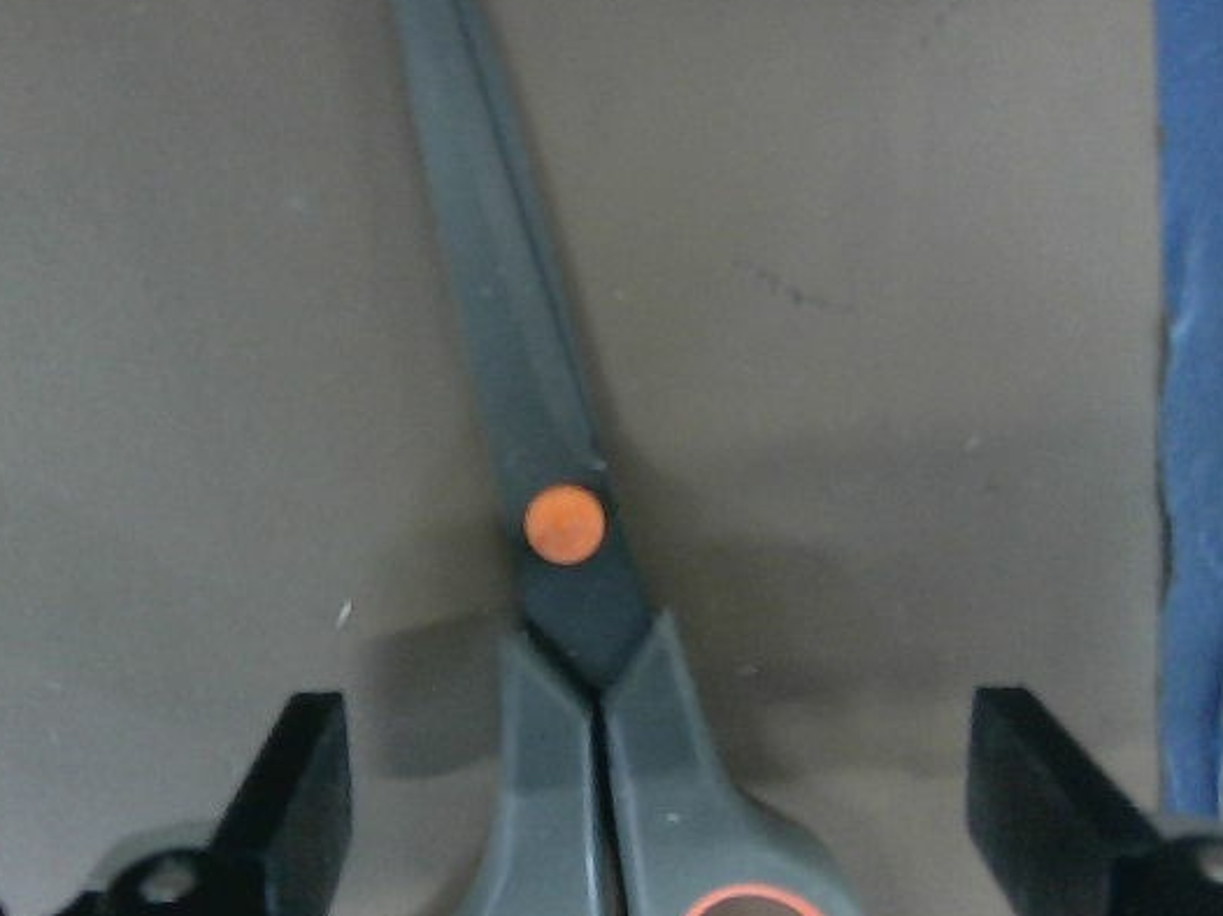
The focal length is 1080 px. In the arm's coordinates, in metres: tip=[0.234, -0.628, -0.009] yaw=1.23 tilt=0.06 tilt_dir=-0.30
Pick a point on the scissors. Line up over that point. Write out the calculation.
Scissors: at (621, 835)
Where the gripper would land: (652, 800)
Offset right in the image ≈ -0.006 m
Offset up in the image ≈ 0.005 m (as if seen from straight overhead; perspective puts the point's pixel below the landing spot)
Image right, in the arm's axes = (cos(yaw), sin(yaw)) = (cos(1.23), sin(1.23)) = (0.334, 0.942)
Image up, in the arm's axes = (-sin(yaw), cos(yaw)) = (-0.942, 0.334)
Move = offset right * image right + offset up * image up = -0.006 * (0.334, 0.942) + 0.005 * (-0.942, 0.334) = (-0.007, -0.004) m
Target = tip + move = (0.234, -0.628) + (-0.007, -0.004) = (0.227, -0.632) m
Distance to move = sqrt((-0.007)^2 + (-0.004)^2) = 0.008 m
Lined up already (within 0.02 m)? 0.008 < 0.02, so yes
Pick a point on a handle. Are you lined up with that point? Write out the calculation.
Handle: at (698, 847)
Where the gripper would land: (652, 800)
Offset right in the image ≈ 0.004 m
Offset up in the image ≈ 0.004 m
Image right, in the arm's axes = (cos(yaw), sin(yaw)) = (cos(1.23), sin(1.23)) = (0.334, 0.942)
Image up, in the arm's axes = (-sin(yaw), cos(yaw)) = (-0.942, 0.334)
Move = offset right * image right + offset up * image up = 0.004 * (0.334, 0.942) + 0.004 * (-0.942, 0.334) = (-0.002, 0.005) m
Target = tip + move = (0.234, -0.628) + (-0.002, 0.005) = (0.232, -0.623) m
Distance to move = sqrt((-0.002)^2 + 0.005^2) = 0.005 m
Lined up (within 0.02 m)? 0.005 < 0.02, so yes
